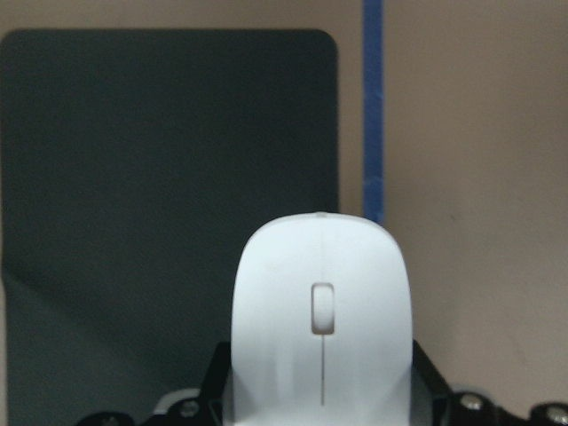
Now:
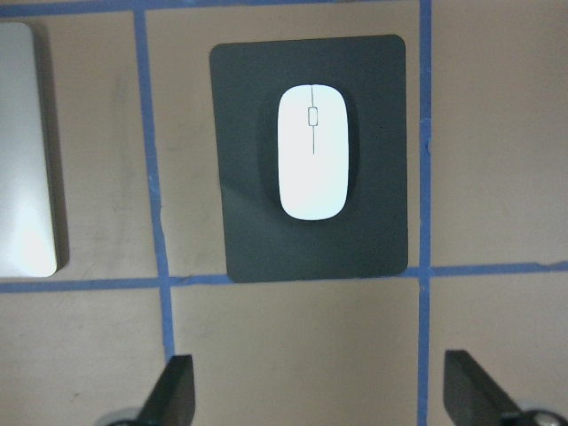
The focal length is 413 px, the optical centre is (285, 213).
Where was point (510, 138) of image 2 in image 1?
out of view
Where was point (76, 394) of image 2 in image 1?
out of view
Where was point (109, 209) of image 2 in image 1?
out of view
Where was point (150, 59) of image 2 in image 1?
out of view
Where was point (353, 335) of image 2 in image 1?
out of view
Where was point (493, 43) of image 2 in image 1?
[552, 89]
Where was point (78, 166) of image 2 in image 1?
out of view
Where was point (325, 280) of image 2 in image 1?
out of view
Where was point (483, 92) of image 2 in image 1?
[533, 176]
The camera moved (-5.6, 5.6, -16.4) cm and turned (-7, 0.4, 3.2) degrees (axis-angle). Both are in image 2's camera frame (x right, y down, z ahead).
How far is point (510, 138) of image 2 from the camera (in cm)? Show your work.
In image 1: out of view, so can't triangulate
Depth ≈ 36.0 cm
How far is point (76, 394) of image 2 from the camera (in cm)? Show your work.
In image 1: out of view, so can't triangulate
Depth ≈ 39.3 cm
